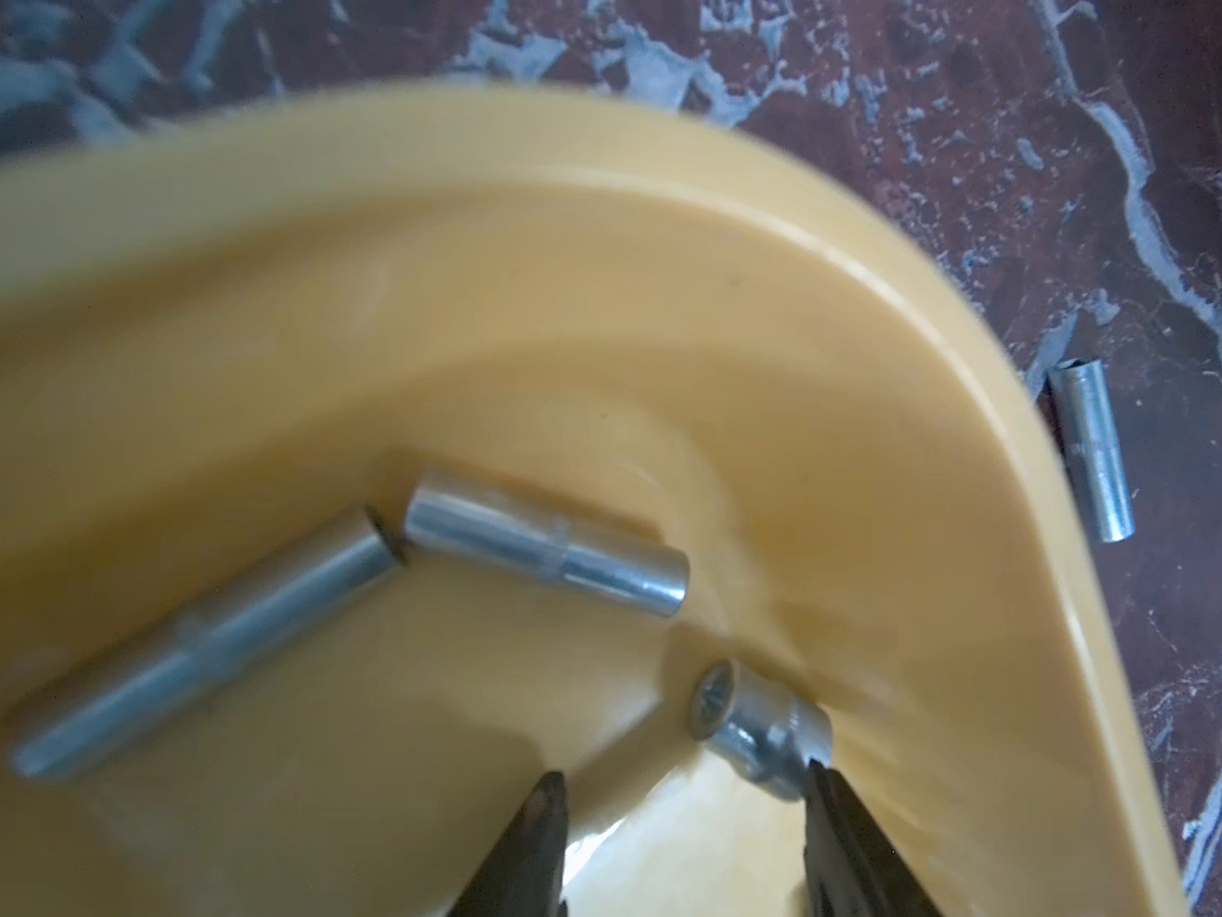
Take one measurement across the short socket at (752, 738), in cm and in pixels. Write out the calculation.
Actual size: about 1.6 cm
Opposite edges: (733, 766), (788, 689)
Apparent size = sqrt((788 - 733)^2 + (766 - 689)^2) = 95 px
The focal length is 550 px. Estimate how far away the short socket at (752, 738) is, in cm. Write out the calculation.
Distance = focal length * actual size / apparent size = 550 * 1.6 / 95 = 9.3 cm
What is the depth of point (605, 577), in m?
0.091
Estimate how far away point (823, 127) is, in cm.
11.8
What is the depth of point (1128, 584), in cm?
16.7
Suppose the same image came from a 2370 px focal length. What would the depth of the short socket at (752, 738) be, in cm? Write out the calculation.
Distance = focal length * actual size / apparent size = 2370 * 1.6 / 95 = 39.9 cm
